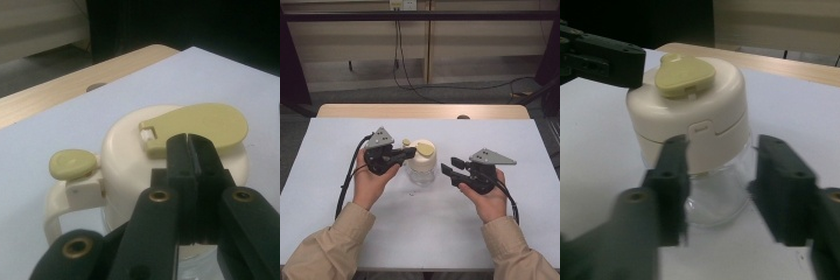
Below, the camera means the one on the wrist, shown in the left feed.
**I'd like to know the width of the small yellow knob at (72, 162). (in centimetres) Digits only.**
1.5

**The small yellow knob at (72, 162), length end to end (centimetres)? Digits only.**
2.2

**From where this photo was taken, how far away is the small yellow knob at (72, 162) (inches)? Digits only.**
4.6

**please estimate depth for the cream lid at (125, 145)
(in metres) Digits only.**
0.111

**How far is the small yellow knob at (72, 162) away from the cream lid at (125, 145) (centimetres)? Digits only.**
2.8

